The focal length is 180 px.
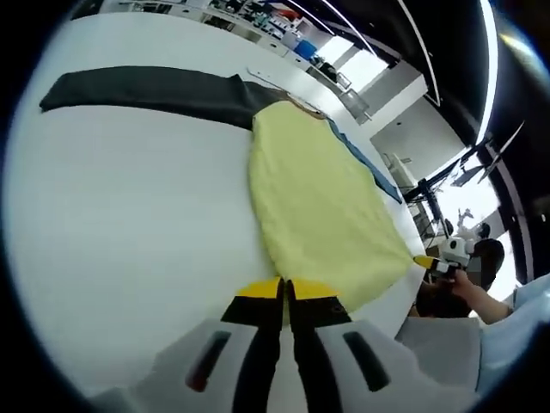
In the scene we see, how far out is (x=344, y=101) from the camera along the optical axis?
250.6cm

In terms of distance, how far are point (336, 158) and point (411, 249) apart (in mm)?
354

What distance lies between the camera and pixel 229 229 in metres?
0.133

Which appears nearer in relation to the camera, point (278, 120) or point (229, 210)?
point (229, 210)

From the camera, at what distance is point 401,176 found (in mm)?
1896

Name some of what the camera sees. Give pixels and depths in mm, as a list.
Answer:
- white worktop (128,224): 84 mm
- yellow garment (318,206): 210 mm
- dark grey strip (146,90): 136 mm

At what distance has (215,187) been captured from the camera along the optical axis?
144 mm

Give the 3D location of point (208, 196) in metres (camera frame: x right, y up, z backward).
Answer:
(-0.059, 0.005, -0.135)

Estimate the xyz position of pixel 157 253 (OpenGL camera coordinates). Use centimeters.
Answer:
(-7.9, -3.2, -9.0)

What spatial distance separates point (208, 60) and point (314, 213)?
361 mm

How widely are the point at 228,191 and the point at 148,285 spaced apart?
3.91 inches

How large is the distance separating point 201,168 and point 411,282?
1.514ft

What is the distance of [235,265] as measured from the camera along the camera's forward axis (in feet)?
0.398

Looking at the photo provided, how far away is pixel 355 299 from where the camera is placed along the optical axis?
167 mm

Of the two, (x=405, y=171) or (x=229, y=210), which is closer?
(x=229, y=210)

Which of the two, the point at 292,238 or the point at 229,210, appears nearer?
the point at 229,210

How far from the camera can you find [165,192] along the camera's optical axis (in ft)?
0.369

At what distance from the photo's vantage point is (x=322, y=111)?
19.54 inches
